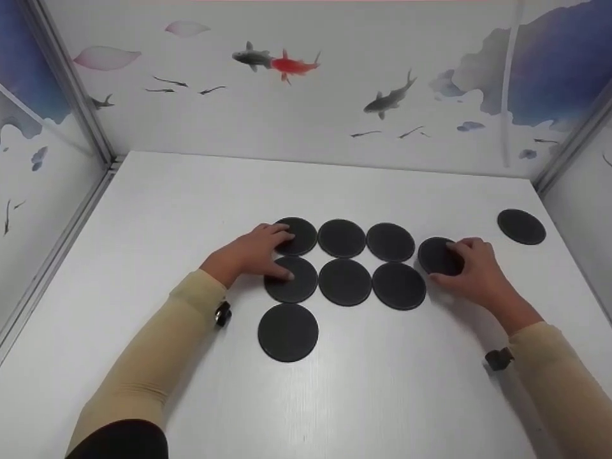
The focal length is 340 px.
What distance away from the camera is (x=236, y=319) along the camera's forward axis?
63.5 centimetres

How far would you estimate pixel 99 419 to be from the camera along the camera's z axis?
0.38 m

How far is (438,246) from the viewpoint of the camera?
2.333 ft

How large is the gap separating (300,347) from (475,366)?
31.2 cm

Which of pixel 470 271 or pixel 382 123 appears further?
pixel 382 123

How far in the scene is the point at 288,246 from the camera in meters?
0.75

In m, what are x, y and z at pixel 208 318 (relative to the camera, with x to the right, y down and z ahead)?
(-0.157, 0.144, 0.547)

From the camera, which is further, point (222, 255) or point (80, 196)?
point (80, 196)

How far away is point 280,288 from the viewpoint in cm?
67.4

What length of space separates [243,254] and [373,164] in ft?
1.66

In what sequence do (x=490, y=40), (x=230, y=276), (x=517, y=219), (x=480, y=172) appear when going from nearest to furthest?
(x=230, y=276), (x=490, y=40), (x=517, y=219), (x=480, y=172)

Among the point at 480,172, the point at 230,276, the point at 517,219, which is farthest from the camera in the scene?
the point at 480,172

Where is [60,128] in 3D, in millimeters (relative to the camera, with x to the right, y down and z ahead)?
(-558, -229, 771)

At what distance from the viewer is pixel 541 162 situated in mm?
902

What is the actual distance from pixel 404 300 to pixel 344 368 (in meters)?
0.19

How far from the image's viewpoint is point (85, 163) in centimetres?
86.7

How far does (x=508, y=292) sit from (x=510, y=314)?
0.04 metres

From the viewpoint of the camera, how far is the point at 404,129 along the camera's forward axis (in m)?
0.85

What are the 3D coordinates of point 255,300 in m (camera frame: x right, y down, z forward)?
(-0.098, 0.139, 0.659)

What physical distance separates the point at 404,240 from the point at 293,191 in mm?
607

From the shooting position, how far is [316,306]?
2.159 feet

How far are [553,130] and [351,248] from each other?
587 mm
